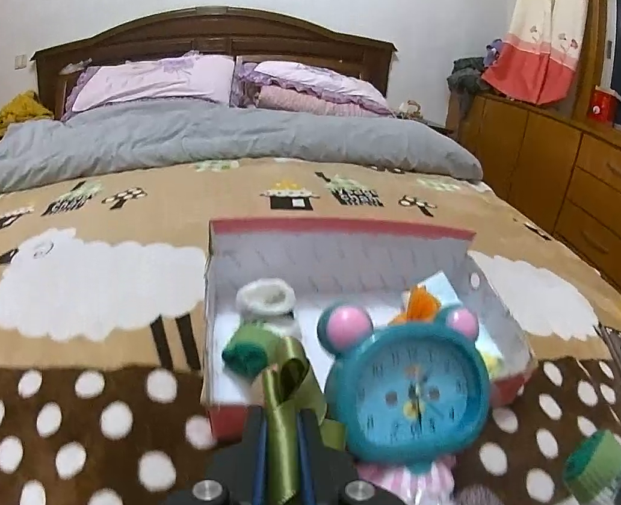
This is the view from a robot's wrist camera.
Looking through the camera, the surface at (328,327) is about 0.214 metres away.
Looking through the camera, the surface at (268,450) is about 0.096 metres away.
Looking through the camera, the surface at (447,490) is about 0.186 metres away.
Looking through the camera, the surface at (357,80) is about 1.715 metres away.
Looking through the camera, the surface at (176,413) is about 0.242 metres away.
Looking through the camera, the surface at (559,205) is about 1.456 metres away.
